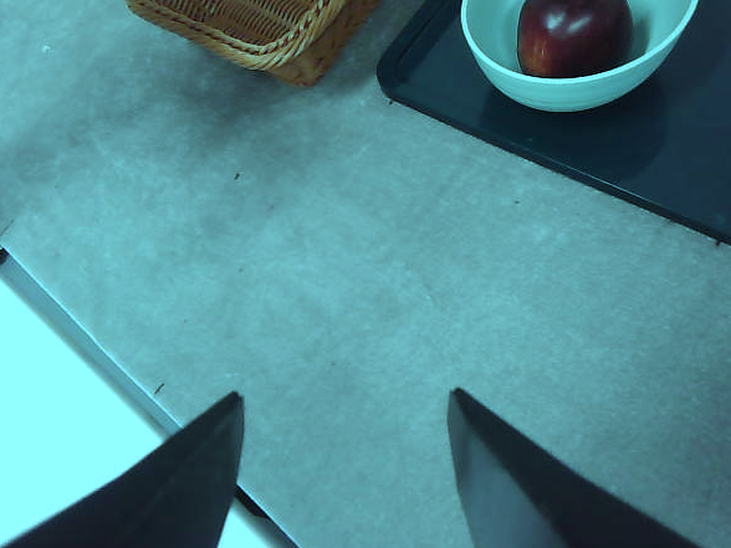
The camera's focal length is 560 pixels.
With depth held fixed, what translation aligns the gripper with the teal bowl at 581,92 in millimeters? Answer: Right by 122 mm / up by 55 mm
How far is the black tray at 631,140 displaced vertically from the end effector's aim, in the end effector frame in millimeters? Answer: Up by 28 mm
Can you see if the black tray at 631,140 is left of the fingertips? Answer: No
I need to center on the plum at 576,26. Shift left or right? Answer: Right
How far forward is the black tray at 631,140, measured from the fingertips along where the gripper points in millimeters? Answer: 222 mm
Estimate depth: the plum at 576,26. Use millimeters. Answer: 296 mm
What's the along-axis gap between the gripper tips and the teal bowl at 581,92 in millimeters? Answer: 199 mm
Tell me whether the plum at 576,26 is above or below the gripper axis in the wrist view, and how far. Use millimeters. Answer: Up by 86 mm
